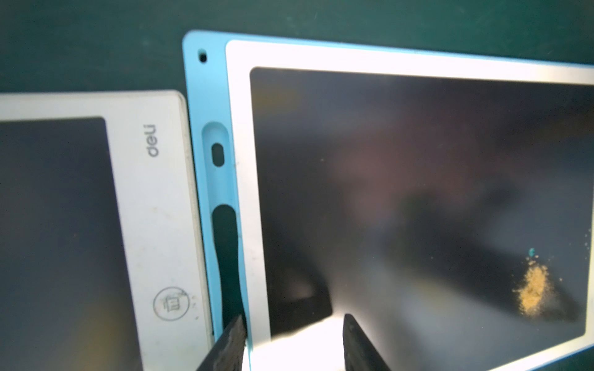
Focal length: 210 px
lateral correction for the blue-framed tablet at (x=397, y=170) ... 5.3 cm right
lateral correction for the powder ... 16.1 cm right
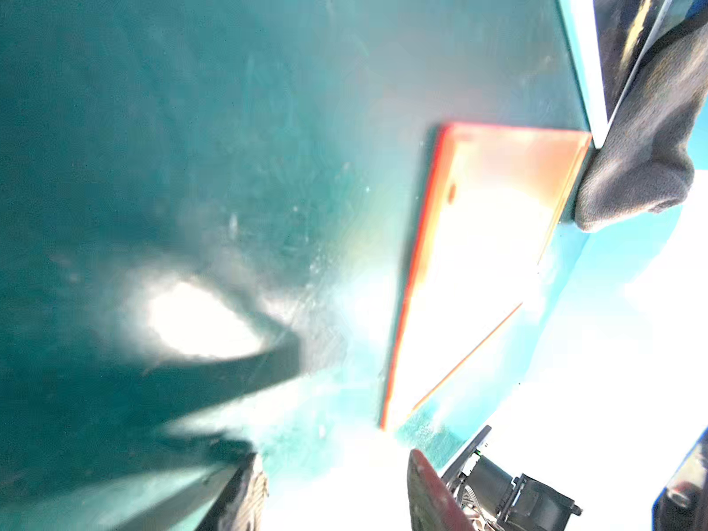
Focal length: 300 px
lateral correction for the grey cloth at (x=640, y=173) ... 27.4 cm right
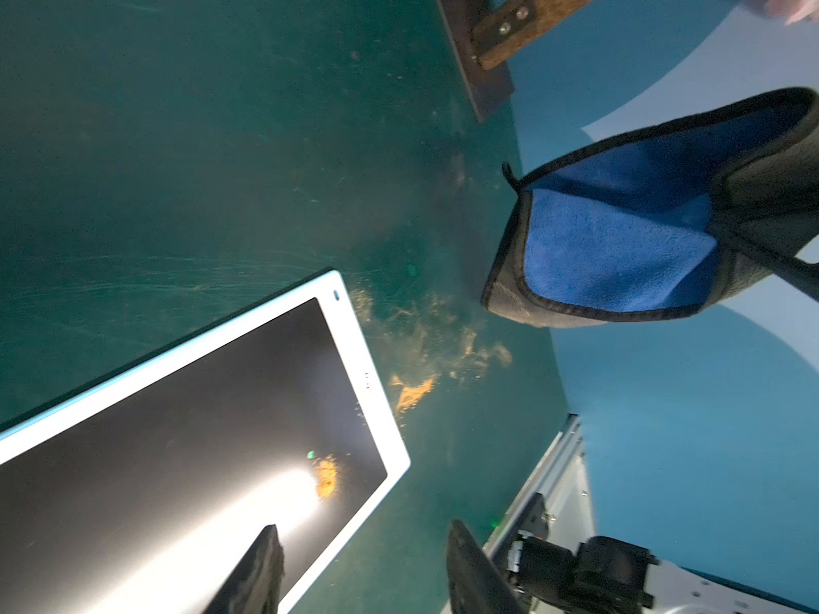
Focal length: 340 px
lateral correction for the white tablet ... 13.4 cm left
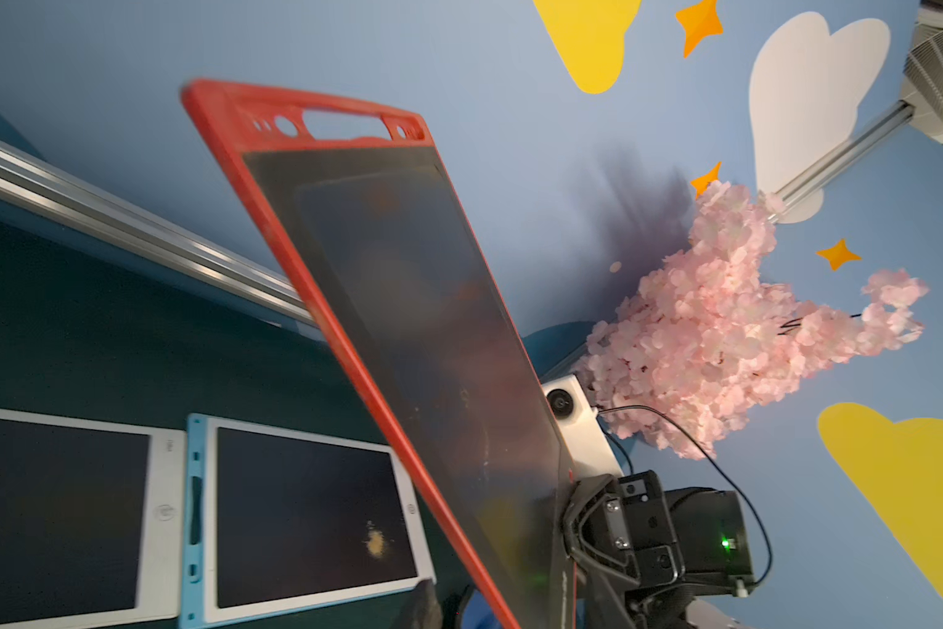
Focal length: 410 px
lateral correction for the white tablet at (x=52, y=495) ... 32.3 cm left
